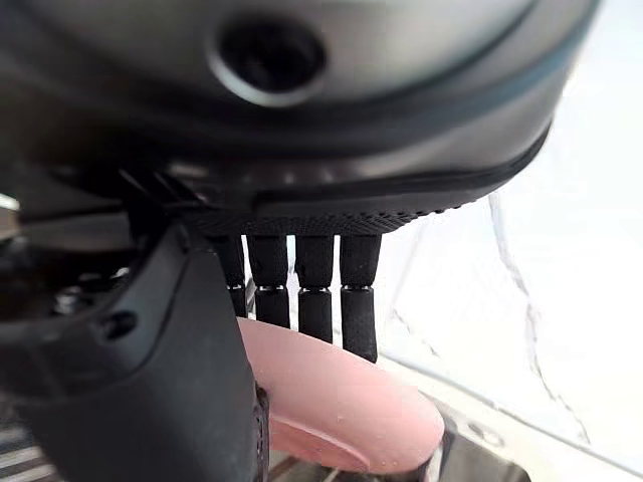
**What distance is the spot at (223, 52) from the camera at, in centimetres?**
4 centimetres.

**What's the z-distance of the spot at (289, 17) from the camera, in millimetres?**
40 millimetres.

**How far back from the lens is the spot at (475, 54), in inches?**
2 inches.

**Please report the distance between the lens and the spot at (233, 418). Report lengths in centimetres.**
6 centimetres.

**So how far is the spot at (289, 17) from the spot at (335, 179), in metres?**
0.03 metres.

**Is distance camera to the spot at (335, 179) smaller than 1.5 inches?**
No.

